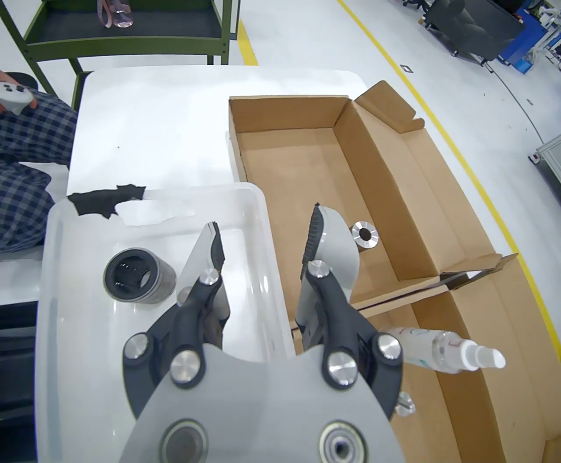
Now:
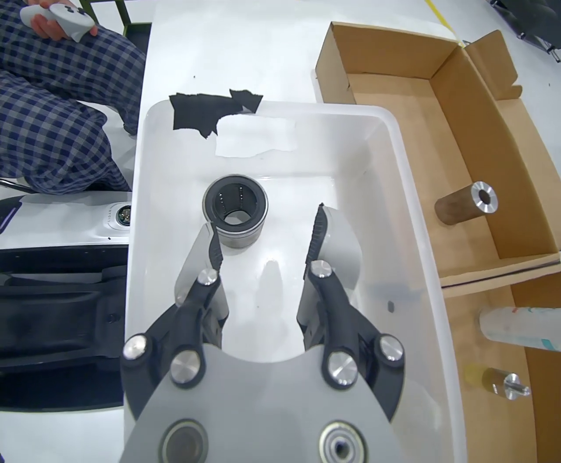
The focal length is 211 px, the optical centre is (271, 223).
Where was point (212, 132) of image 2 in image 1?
[112, 214]
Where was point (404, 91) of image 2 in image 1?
[309, 141]
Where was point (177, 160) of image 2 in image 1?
[91, 234]
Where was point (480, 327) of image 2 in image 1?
hidden
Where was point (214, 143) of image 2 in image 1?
[120, 218]
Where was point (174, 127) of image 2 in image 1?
[79, 214]
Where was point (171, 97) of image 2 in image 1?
[69, 197]
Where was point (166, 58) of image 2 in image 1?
[94, 132]
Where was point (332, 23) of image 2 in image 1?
[230, 97]
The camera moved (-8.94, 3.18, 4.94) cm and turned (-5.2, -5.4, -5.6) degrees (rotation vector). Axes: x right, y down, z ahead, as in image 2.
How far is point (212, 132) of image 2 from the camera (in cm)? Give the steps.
In image 1: (112, 214)
Lens distortion: small
Without the rotation = (112, 214) rotated by (5.2, 5.4, 5.6) degrees = (142, 182)
Disparity in x = 142 - 212 = -70 px
Pixels from centre = 142 - 271 = -129 px
Depth = (focal length * move right - pixels from centre * move ahead) / disparity = (211 * (-8.94) - (-129) * 4.94) / (-70) = (-1886.34 - (-637.26)) / (-70) = -1249.08 / (-70) = 17.8 cm
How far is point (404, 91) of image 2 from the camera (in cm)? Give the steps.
In image 1: (309, 141)
Lens distortion: too large to triangulate
Depth ≈ 31.5 cm
